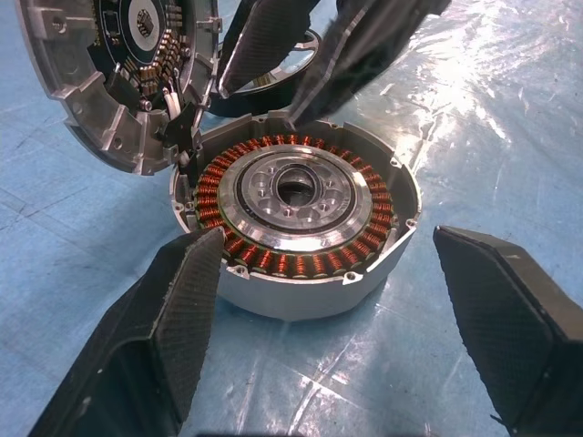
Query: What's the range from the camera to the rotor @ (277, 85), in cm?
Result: 19.7 cm
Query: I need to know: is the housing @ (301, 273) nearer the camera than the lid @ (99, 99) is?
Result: nope
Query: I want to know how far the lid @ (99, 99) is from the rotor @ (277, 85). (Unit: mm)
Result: 125 mm
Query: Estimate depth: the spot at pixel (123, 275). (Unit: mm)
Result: 141 mm
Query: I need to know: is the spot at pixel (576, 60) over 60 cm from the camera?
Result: nope
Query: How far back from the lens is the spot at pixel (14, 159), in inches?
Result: 7.0 in
